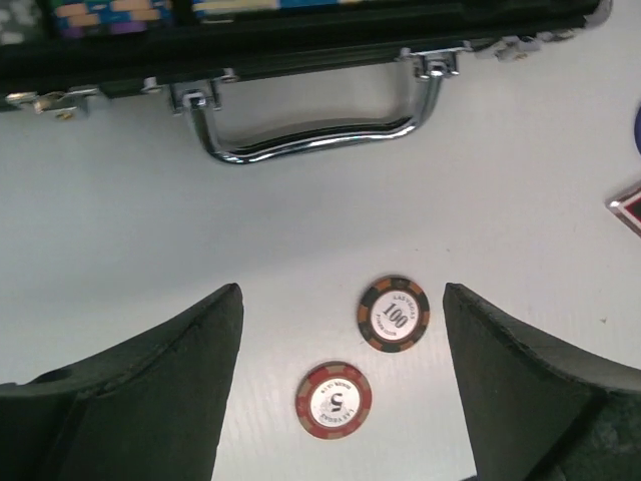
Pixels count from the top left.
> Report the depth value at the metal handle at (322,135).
The camera is 7.9 inches from the metal handle at (322,135).
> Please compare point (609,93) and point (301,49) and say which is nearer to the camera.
The nearer one is point (301,49).
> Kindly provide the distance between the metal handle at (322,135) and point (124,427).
~6.1 inches
